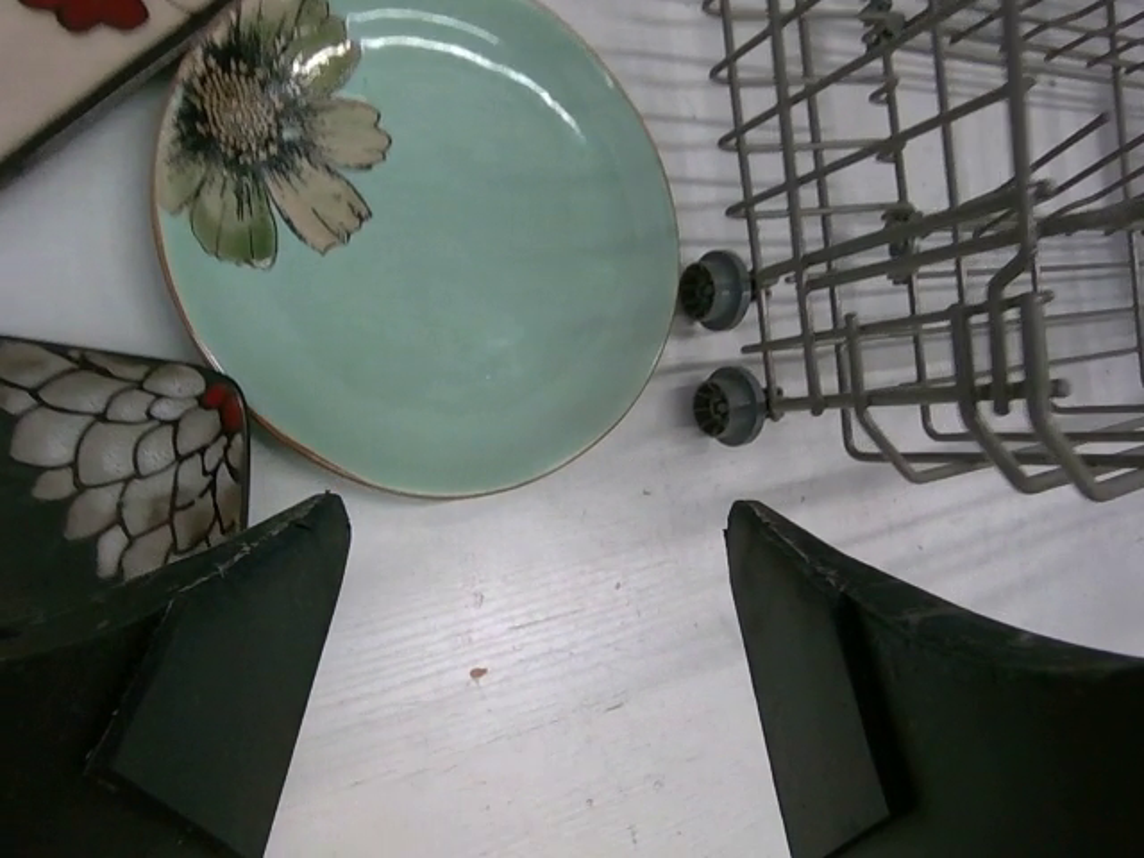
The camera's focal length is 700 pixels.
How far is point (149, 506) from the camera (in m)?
0.22
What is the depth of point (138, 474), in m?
0.22
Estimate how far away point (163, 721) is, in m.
0.08
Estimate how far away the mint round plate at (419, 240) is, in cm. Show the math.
Actual size ≈ 19.5 cm
Opposite edges: (159, 248), (676, 248)
Size in pixels = 676 - 159 = 517 px
Depth = focal length × actual size / size in pixels = 700 × 19.5 / 517 = 26.4 cm
